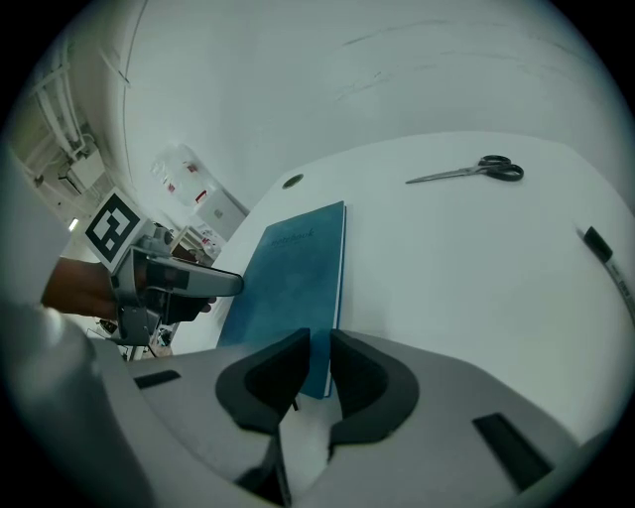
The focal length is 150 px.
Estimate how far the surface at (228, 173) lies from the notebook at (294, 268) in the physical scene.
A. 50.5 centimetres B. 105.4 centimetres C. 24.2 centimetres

B. 105.4 centimetres

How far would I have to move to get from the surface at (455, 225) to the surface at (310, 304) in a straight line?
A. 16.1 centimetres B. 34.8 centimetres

A. 16.1 centimetres

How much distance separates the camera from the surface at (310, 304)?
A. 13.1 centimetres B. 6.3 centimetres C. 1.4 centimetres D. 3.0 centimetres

A. 13.1 centimetres

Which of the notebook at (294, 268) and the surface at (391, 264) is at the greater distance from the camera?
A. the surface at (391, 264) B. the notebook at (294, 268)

B. the notebook at (294, 268)

